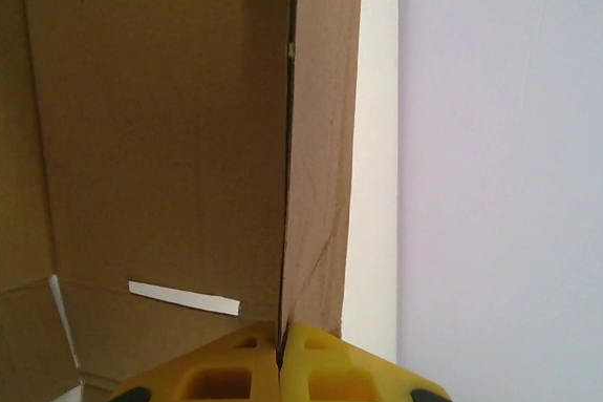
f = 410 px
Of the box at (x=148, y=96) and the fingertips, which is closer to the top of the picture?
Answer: the box at (x=148, y=96)
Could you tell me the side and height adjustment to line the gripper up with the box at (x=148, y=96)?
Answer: 4.0 centimeters to the left / 4.6 centimeters up
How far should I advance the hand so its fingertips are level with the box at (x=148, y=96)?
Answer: around 5.3 centimeters
